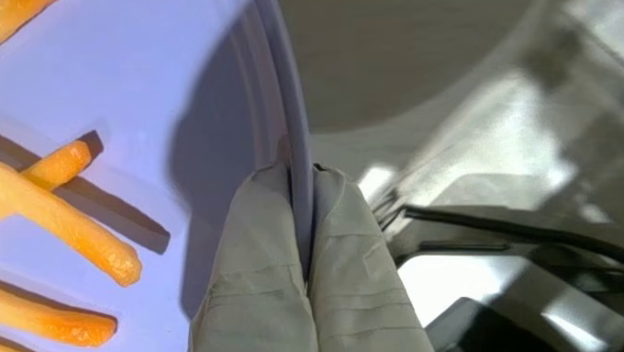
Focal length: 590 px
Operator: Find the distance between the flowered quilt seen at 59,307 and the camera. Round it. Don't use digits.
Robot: no flowered quilt in this image
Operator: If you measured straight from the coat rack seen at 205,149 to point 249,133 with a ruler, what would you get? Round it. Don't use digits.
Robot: not in the image
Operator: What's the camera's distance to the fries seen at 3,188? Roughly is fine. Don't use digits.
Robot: one hundred fifty-seven millimetres
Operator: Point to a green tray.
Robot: green tray not found
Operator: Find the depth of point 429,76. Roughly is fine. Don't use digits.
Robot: two hundred forty-two millimetres
